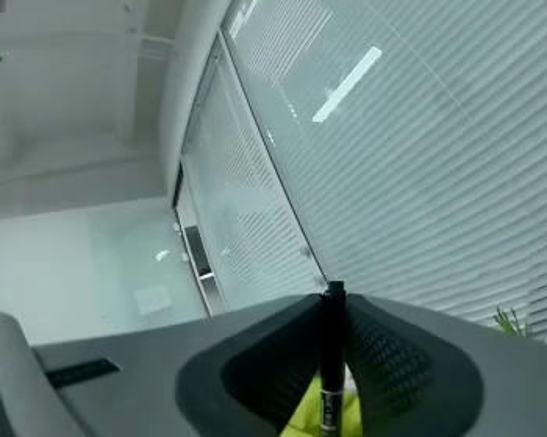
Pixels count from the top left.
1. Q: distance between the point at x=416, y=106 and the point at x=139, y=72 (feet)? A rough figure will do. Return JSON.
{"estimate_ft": 8}
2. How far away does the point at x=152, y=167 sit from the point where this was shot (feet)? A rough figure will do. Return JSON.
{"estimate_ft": 9}
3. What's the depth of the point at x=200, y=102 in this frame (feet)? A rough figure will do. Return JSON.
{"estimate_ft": 5}
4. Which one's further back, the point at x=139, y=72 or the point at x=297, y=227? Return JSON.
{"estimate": "point at x=139, y=72"}
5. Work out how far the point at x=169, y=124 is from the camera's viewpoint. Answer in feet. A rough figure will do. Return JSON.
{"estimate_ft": 7}
